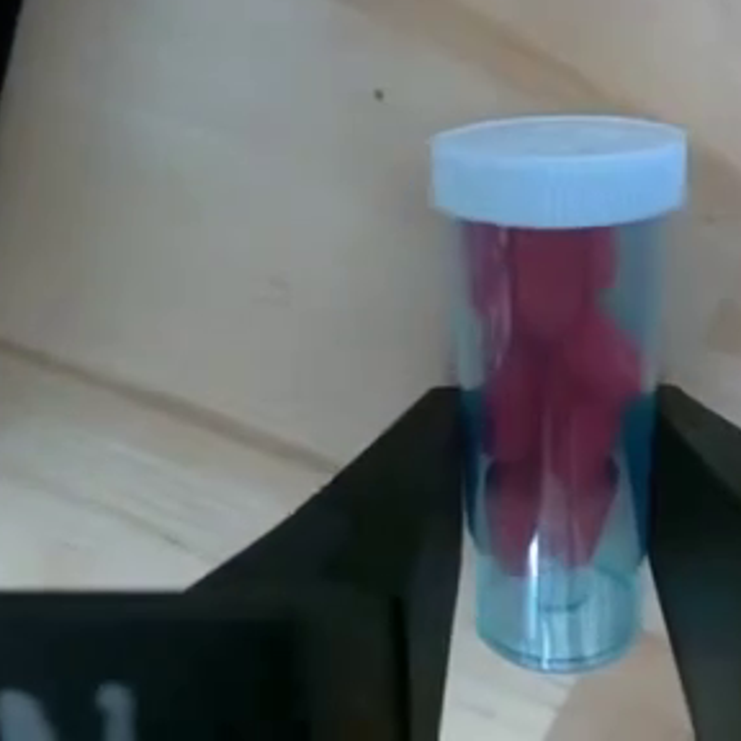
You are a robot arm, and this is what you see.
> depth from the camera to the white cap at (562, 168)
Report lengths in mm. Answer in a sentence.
From the lens, the white cap at (562, 168) is about 83 mm away.
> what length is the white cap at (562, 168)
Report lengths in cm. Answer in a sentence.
In the real world, the longest dimension of the white cap at (562, 168) is about 2.7 cm.
